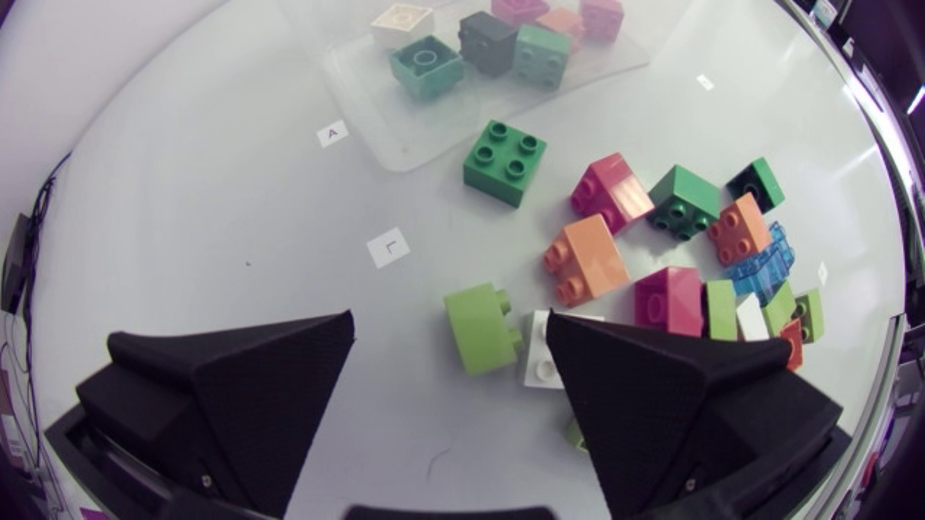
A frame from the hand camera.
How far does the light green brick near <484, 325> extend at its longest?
about 1.2 in
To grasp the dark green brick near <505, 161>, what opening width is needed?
about 1.2 in
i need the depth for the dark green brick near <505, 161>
about 5.9 in
